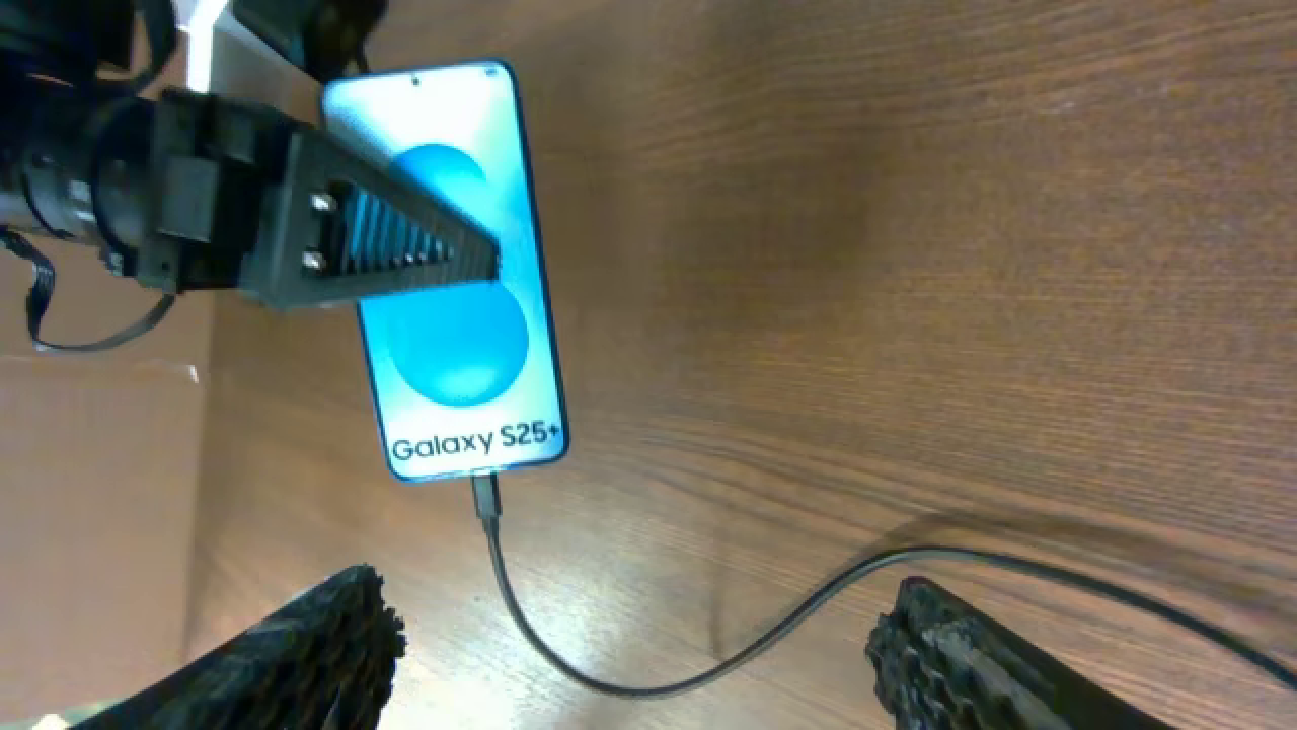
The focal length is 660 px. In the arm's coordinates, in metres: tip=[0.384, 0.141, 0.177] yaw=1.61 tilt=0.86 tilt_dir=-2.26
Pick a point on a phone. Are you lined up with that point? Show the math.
Phone: at (461, 347)
Going straight down, the gripper lands at: (982, 502)
Gap right in the image ≈ -0.157 m
Gap up in the image ≈ 0.057 m
Image right, in the arm's axes = (cos(yaw), sin(yaw)) = (cos(1.61), sin(1.61)) = (-0.039, 0.999)
Image up, in the arm's axes = (-sin(yaw), cos(yaw)) = (-0.999, -0.039)
Move = gap right × image right + gap up × image up = -0.157 × (-0.039, 0.999) + 0.057 × (-0.999, -0.039) = (-0.051, -0.159) m
New position = tip + move = (0.384, 0.141) + (-0.051, -0.159) = (0.333, -0.018) m
Length of the move = √((-0.051)² + (-0.159)²) = 0.167 m
Lined up (within 0.02 m)? 0.167 ≥ 0.02, so no
